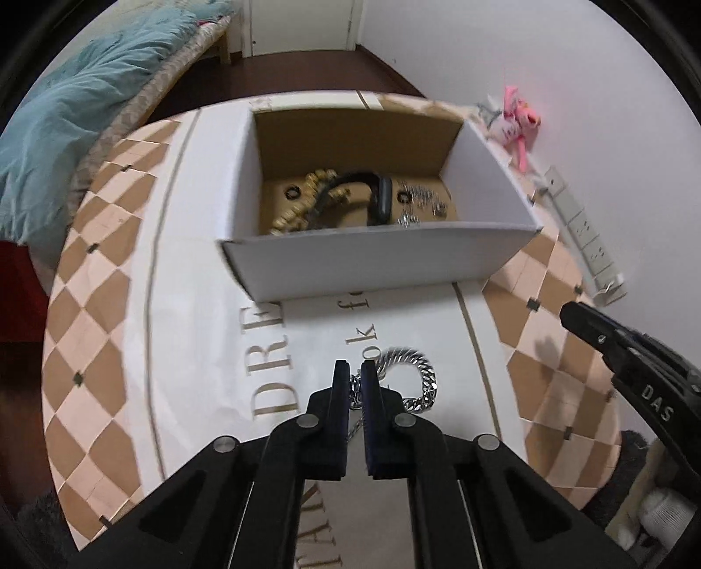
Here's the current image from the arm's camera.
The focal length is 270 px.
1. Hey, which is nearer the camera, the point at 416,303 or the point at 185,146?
The point at 416,303
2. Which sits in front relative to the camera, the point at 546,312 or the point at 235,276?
The point at 235,276
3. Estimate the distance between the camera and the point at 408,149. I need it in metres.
0.204 m
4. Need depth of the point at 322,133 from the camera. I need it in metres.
0.177 m
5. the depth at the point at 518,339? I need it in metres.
0.180 m
